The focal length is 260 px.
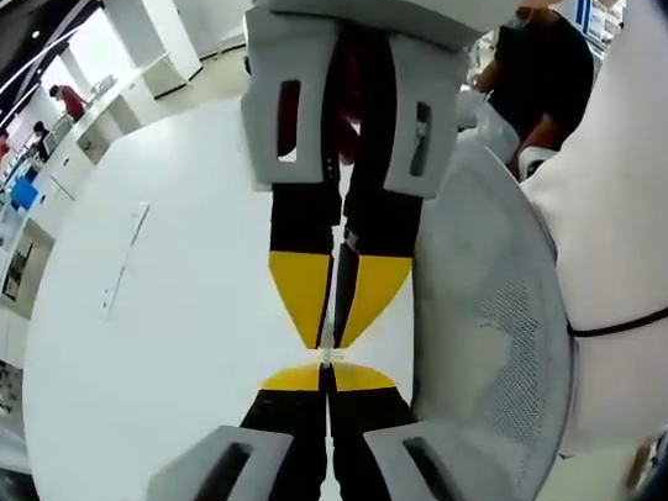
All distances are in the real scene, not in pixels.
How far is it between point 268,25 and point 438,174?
0.260 feet

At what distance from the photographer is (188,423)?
0.28 meters

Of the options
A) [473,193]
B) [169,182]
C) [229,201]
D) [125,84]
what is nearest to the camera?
[473,193]

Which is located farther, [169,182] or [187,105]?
[187,105]

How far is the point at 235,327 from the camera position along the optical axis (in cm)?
34.5

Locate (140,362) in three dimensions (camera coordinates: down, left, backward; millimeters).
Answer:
(198, 330, -329)

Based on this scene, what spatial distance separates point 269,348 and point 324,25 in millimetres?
344

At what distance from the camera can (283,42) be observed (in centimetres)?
6.3

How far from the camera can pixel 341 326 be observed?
108 mm

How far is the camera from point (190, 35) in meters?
2.83

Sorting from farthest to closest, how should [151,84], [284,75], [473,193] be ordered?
[151,84], [473,193], [284,75]

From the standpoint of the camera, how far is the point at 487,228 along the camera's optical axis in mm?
259

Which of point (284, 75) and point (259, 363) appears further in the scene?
point (259, 363)

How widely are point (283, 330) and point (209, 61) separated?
16.392 ft

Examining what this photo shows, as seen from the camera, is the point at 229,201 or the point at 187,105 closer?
the point at 229,201

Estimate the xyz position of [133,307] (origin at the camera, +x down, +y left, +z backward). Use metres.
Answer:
(0.114, 0.377, -0.382)

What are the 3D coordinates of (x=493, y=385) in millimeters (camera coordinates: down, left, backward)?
(145, -170, -213)

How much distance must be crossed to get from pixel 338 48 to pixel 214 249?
41.0 centimetres

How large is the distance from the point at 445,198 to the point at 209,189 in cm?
44.8

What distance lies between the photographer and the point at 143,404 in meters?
0.29

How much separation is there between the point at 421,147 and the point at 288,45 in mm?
58

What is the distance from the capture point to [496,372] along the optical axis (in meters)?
0.22

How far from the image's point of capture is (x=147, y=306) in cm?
37.9
